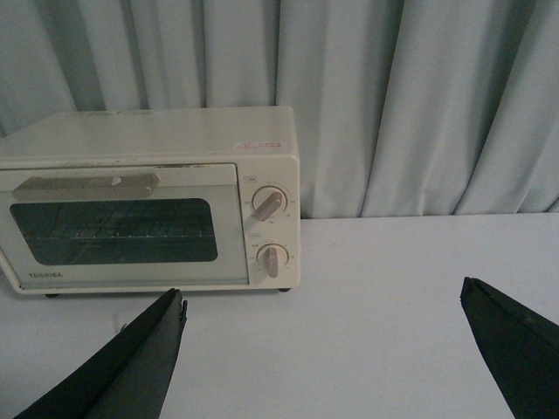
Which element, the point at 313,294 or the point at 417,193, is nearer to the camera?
the point at 313,294

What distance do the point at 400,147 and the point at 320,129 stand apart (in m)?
0.127

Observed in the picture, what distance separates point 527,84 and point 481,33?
0.097 m

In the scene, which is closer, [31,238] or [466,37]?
[31,238]

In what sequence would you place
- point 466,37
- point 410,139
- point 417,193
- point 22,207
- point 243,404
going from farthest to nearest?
point 417,193, point 410,139, point 466,37, point 22,207, point 243,404

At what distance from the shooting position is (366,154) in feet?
1.825

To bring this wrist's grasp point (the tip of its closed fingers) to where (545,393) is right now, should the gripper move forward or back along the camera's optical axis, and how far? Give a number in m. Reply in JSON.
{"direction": "back", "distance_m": 0.027}

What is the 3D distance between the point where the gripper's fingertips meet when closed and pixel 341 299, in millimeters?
375

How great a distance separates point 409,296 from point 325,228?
0.187 metres

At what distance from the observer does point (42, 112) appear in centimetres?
50.6

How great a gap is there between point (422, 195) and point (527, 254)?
179mm

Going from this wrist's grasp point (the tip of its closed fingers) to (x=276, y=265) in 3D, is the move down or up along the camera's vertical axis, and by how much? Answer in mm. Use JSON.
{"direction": "down", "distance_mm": 37}

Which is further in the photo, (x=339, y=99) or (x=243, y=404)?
(x=339, y=99)

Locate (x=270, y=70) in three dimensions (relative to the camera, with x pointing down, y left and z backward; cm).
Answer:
(-20.3, 1.4, -49.0)

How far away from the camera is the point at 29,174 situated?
34.1 cm

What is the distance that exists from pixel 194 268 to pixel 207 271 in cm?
1.6

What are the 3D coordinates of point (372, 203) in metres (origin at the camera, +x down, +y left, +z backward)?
(-0.017, -0.161, -0.605)

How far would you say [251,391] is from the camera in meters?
0.350

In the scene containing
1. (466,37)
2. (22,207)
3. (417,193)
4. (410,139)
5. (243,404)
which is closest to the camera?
(243,404)

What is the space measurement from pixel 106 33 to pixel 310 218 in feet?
1.354

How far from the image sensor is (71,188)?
12.80 inches

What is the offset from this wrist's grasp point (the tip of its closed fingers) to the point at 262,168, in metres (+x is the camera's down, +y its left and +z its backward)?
(-0.067, 0.025, -0.243)

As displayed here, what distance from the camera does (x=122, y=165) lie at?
0.340 meters

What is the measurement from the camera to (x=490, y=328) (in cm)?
8.9

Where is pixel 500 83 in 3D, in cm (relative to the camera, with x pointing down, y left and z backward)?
(-19.0, -32.2, -50.2)

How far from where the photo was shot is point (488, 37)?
0.473m

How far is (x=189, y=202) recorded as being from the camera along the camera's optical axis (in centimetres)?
36.9
